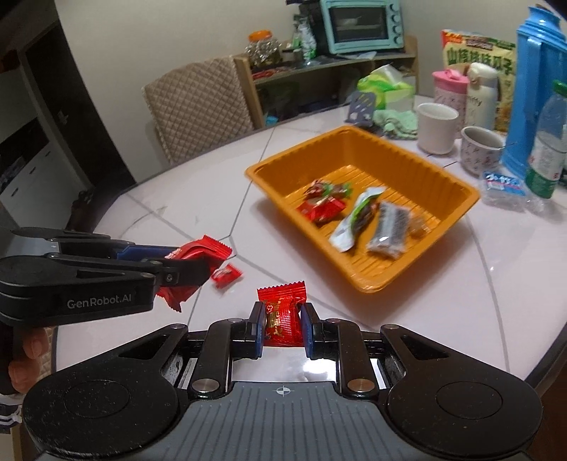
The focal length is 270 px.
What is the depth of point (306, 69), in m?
0.930
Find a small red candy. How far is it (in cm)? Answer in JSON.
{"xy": [226, 275], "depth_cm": 33.3}
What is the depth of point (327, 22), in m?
0.865
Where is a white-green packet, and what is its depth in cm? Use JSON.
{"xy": [356, 220], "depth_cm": 33.2}
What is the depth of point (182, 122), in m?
1.054
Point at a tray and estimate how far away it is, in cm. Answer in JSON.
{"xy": [368, 283], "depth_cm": 22.5}
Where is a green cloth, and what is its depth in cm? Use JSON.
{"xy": [396, 122], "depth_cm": 48.4}
